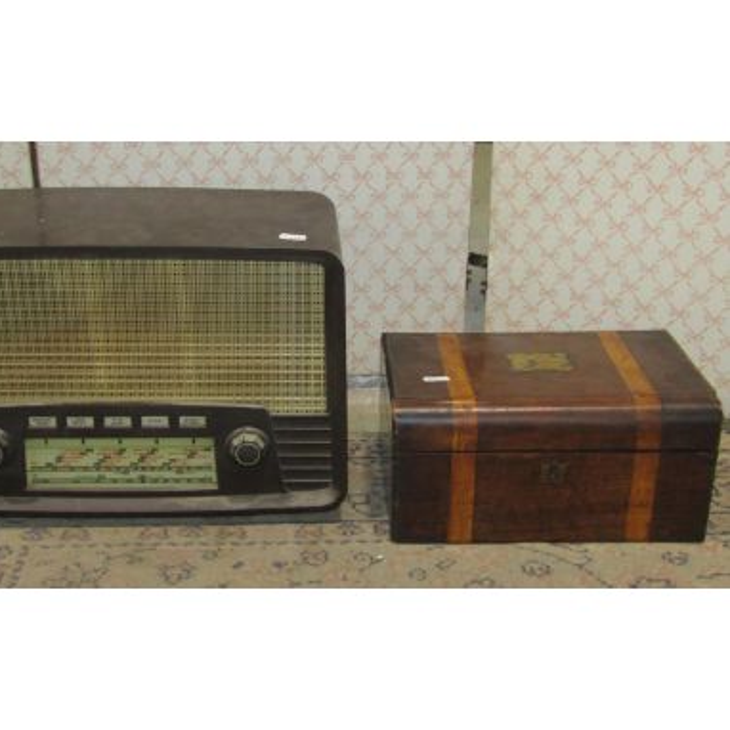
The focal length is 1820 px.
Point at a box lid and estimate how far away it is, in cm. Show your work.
Location: (547, 392)
Edge pixels: (390, 385), (719, 404)
Apparent size = √((719 - 390)² + (404 - 385)²) = 330 px
Real size ≈ 35.1 cm
Depth = focal length × real size / apparent size = 1820 × 35.1 / 330 = 193.6 cm
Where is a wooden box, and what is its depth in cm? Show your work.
Location: (547, 438)
Edge pixels: (394, 430), (715, 446)
Apparent size = √((715 - 394)² + (446 - 430)²) = 321 px
Real size ≈ 34.4 cm
Depth = focal length × real size / apparent size = 1820 × 34.4 / 321 = 195.0 cm
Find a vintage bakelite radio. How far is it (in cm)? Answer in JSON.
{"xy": [115, 350], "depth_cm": 191.9}
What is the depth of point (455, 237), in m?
2.223
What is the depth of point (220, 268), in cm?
188.3
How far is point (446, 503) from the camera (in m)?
1.968
